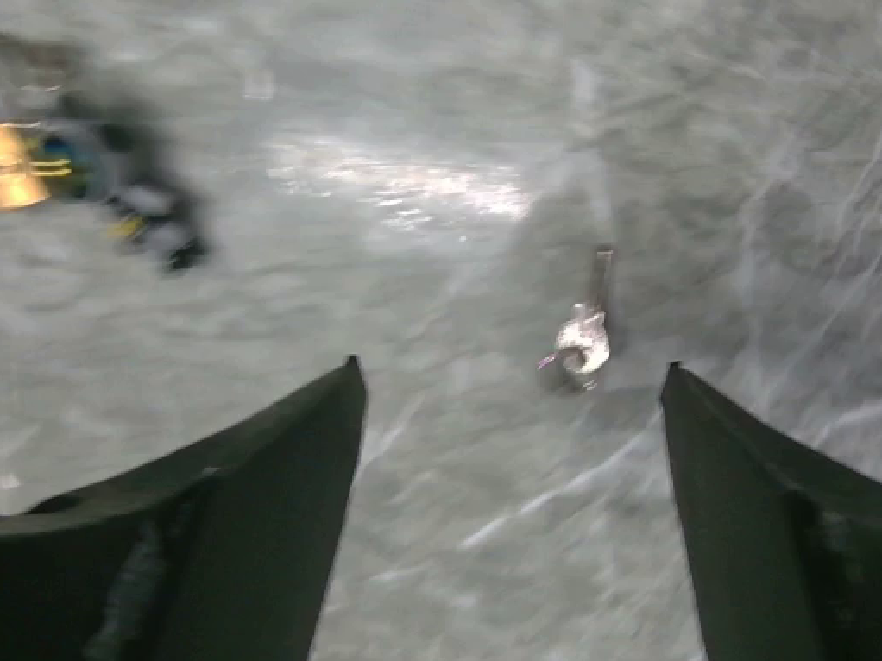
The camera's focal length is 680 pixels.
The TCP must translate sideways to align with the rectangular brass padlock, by 166 millimeters left.
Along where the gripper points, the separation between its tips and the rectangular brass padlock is 86 millimeters.
